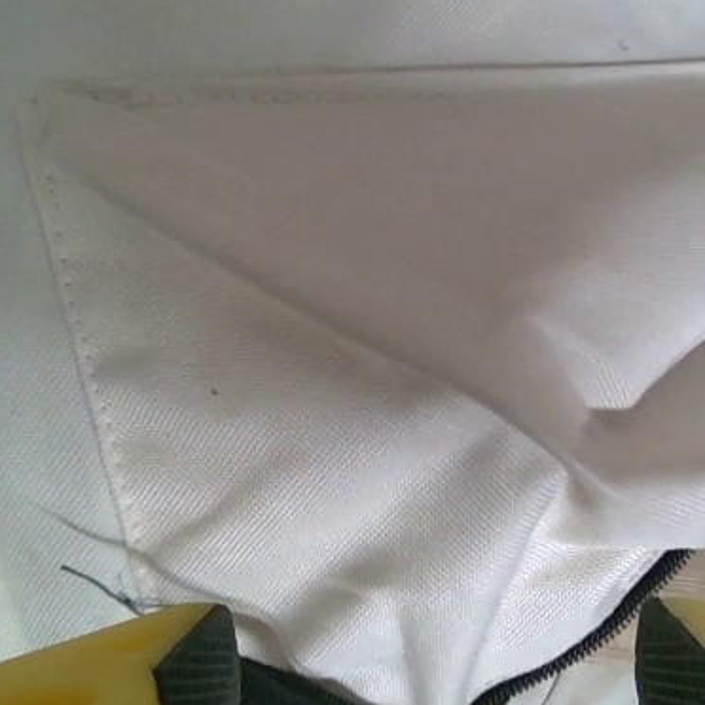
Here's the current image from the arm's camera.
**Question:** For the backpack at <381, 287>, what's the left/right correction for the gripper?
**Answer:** 1.1 centimeters left

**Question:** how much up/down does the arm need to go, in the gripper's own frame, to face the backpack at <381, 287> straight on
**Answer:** 1.9 centimeters up

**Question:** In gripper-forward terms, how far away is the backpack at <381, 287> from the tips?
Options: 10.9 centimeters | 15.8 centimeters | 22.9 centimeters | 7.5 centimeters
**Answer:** 7.5 centimeters

